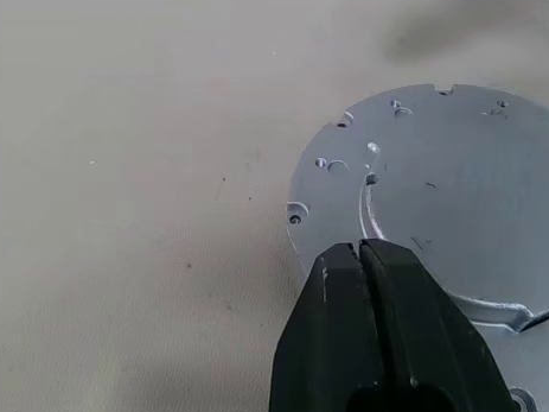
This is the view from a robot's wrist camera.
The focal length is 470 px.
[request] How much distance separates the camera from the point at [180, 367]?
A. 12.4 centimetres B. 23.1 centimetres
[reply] A
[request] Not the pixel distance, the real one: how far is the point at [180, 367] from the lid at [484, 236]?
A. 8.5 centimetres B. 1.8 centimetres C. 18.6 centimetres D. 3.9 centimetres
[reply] A
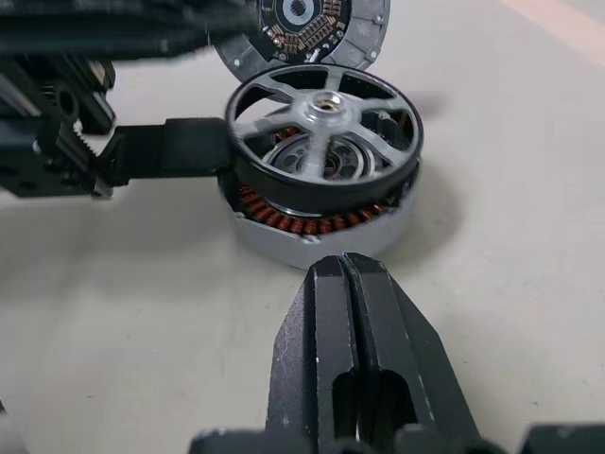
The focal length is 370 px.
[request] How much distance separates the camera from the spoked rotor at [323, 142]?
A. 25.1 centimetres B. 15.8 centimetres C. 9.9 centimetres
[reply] B
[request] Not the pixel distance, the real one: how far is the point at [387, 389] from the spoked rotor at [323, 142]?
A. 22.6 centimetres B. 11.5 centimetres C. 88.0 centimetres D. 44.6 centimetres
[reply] B
